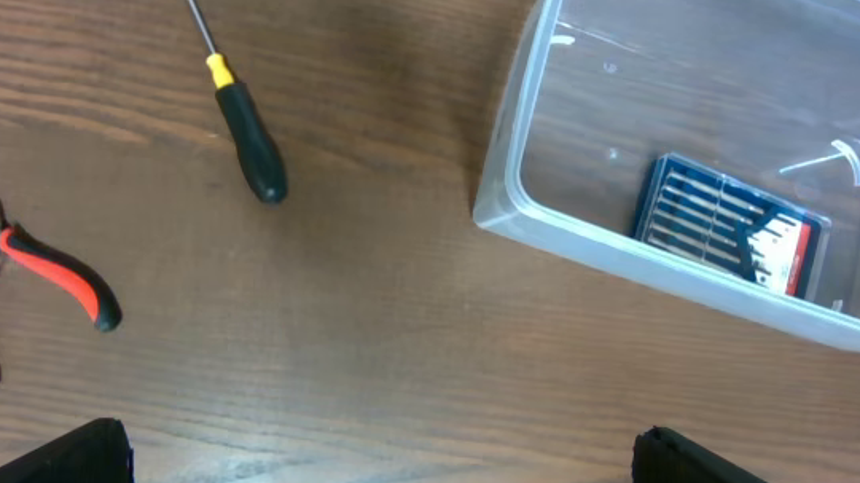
(1) How far in the gripper's pointing direction does the screwdriver at (261, 164) lie beyond the fingertips?
1) 11.2cm 2) 50.5cm 3) 23.8cm
Solution: 3
(2) Should the end effector go left or right so it's aligned with the screwdriver at (261, 164)?
1) left 2) right
Solution: 1
